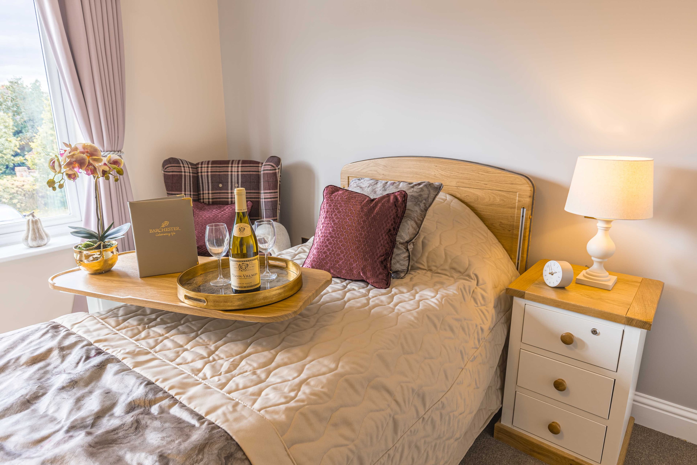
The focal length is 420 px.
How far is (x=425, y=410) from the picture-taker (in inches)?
48.7

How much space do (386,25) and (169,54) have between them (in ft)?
4.87

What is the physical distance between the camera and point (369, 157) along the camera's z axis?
8.18ft

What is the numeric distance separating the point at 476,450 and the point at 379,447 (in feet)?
2.95

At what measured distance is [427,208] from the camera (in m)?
1.82

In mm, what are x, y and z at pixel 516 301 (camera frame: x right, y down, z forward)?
(674, 279, 1681)

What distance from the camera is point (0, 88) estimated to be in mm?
2246

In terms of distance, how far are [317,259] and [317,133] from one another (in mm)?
1212

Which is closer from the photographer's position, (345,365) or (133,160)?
(345,365)

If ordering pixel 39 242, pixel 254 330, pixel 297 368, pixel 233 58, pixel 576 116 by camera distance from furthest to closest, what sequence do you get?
pixel 233 58 → pixel 39 242 → pixel 576 116 → pixel 254 330 → pixel 297 368

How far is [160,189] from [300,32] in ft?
4.58

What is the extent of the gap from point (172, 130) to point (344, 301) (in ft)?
6.71

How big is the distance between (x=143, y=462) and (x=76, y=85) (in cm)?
222

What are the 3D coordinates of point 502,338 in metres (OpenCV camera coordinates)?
(0.65, 0.45, 1.78)

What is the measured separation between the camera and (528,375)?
5.58 feet

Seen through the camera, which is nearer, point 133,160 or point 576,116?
point 576,116

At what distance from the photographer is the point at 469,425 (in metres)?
1.59

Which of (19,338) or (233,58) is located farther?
(233,58)

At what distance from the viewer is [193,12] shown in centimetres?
286

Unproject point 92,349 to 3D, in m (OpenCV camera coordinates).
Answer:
(-0.72, 0.33, 1.19)

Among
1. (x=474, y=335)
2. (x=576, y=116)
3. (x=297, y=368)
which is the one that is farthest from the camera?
(x=576, y=116)

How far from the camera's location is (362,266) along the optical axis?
1.67m

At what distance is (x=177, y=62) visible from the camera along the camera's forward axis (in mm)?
2820
